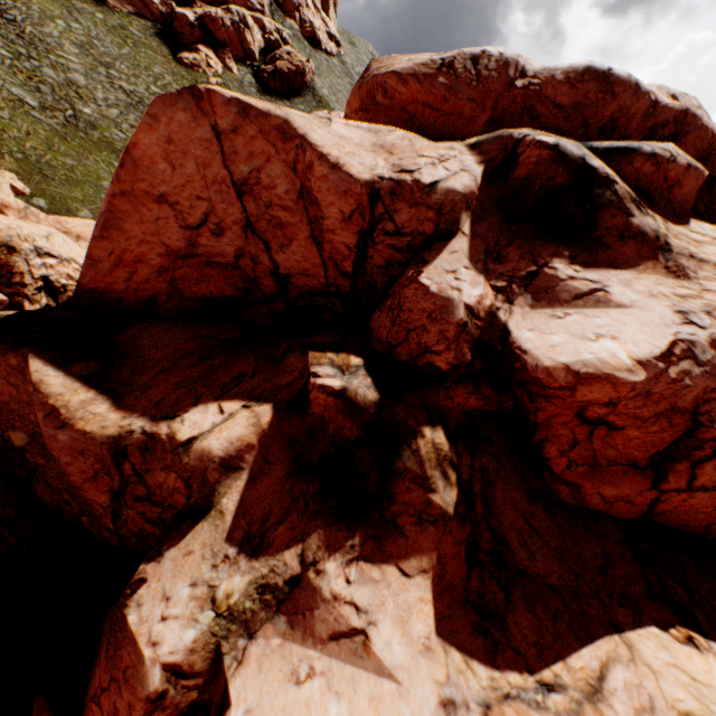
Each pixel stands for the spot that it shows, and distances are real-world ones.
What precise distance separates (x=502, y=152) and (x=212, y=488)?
834 inches

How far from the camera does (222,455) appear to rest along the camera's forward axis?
1356 cm

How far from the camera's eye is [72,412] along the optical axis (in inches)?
555

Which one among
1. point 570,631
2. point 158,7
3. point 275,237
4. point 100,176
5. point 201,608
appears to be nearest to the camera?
point 570,631

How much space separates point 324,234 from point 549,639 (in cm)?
1814

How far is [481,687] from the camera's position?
9906 mm

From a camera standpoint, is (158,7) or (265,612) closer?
(265,612)

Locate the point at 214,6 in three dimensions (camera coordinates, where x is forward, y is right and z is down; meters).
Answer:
(53.47, -21.47, -52.55)

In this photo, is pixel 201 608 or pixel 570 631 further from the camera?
pixel 201 608

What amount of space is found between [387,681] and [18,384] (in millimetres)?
17739

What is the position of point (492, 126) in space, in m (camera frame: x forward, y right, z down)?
(22.67, 8.54, -14.63)

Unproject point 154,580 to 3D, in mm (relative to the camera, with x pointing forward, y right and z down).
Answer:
(12148, -6890, 7536)

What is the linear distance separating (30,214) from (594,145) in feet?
117

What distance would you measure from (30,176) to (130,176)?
59.9ft

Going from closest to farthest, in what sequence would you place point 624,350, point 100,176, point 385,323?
point 624,350 < point 385,323 < point 100,176

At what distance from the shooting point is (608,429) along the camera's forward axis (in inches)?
508

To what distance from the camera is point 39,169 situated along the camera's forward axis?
94.0 ft

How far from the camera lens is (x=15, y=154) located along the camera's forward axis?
2806 centimetres

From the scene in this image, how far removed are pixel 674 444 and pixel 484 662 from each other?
9.66m

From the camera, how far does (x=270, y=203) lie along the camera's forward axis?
18.6 m

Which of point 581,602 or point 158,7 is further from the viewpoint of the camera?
point 158,7

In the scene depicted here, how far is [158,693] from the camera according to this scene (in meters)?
10.5

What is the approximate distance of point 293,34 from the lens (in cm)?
6131
